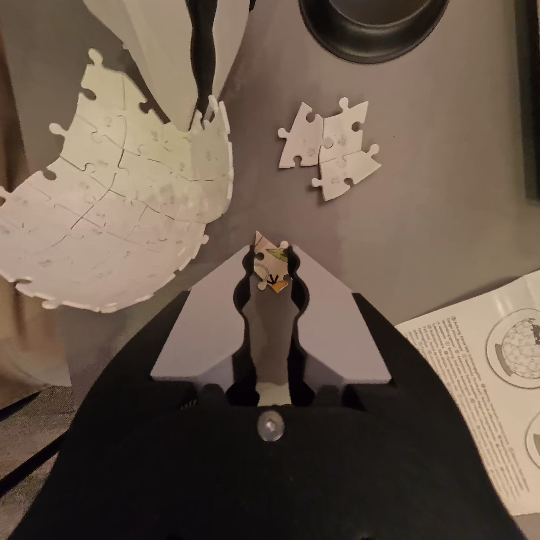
[request] depth of the black round stand at pixel [371, 32]
A rough figure will do. Spell it out.
[reply] Thirteen centimetres
[request] How much distance separates the camera from point [313, 216]? A rough figure will do. Spell it out.
[reply] Fifteen centimetres
[request] Would you say the grey table at pixel [409, 233] is behind point [297, 264], depth-wise, from the camera's view?
[reply] Yes
